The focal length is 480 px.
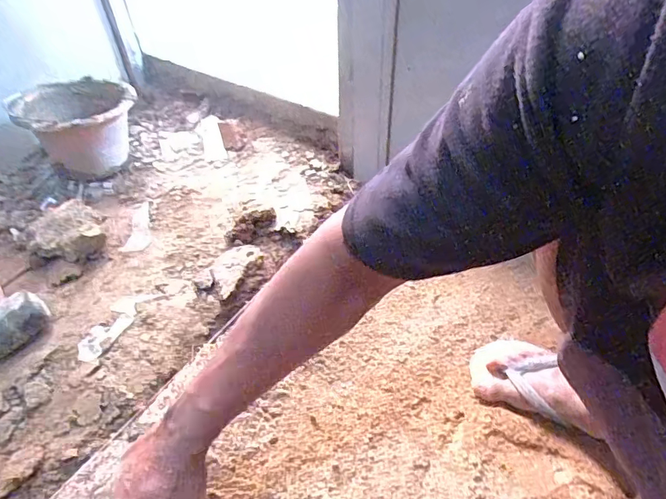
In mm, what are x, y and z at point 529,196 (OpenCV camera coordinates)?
(99, -27, 239)

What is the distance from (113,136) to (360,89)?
0.560 m

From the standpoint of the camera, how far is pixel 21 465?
2.183 feet

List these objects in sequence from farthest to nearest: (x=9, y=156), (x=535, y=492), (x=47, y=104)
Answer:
(x=9, y=156) → (x=47, y=104) → (x=535, y=492)

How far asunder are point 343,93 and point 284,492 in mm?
702

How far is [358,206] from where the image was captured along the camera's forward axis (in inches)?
13.43

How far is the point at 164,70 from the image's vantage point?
54.25 inches

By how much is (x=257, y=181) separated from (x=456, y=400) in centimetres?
67.5

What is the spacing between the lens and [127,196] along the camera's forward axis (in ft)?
3.624

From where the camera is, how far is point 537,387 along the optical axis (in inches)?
24.63

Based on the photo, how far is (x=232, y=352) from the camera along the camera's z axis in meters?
0.415

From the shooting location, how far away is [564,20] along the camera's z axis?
0.622ft

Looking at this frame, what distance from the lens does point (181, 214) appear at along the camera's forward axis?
1.038m

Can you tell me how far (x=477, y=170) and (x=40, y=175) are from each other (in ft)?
3.847

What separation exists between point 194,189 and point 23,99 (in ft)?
1.387

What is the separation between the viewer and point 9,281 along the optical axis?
914mm

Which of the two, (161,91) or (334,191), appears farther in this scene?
(161,91)

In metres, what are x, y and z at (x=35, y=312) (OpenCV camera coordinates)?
(-0.471, 0.100, 0.774)

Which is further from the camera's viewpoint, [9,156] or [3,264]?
[9,156]

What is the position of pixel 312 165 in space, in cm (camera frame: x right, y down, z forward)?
(-4.8, -19.8, 113.3)

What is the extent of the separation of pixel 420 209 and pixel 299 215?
713 millimetres

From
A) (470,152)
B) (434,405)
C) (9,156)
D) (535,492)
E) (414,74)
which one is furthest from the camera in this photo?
(9,156)
